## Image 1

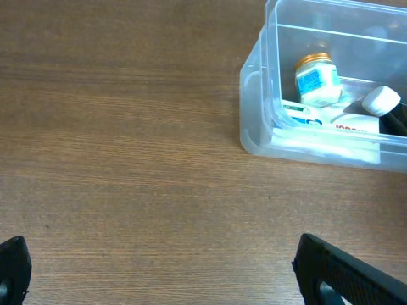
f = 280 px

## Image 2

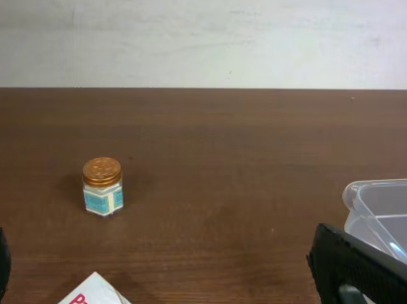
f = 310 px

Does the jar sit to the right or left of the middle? left
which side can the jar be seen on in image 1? right
